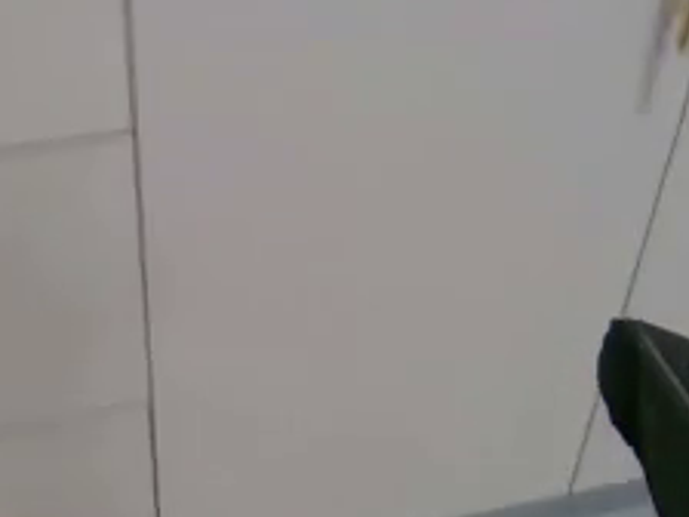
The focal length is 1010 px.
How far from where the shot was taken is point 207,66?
65.8 cm

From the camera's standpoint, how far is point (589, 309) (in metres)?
0.917

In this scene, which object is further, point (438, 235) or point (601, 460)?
point (601, 460)

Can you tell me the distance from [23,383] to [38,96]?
225 millimetres

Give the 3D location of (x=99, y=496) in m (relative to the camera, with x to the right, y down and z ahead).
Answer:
(-0.209, 0.203, 0.820)

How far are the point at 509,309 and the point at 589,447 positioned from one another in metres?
0.250

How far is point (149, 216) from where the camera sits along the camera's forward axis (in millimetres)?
698

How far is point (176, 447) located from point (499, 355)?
0.970 ft

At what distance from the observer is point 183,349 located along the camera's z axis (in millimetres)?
767

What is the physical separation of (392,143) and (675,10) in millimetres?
212

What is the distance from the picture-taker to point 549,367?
3.114ft

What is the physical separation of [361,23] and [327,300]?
21.9 cm

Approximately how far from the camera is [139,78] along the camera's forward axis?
64.0 centimetres

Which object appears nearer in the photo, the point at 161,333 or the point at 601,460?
the point at 161,333

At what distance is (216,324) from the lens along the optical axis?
0.766 meters

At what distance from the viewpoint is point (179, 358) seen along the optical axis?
77.1cm

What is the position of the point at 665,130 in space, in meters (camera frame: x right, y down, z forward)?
(0.236, -0.094, 0.831)

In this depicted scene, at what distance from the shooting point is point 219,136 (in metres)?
0.690

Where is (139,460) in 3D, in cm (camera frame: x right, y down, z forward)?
(-17.2, 16.8, 81.4)

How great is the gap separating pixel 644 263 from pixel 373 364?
0.244 m
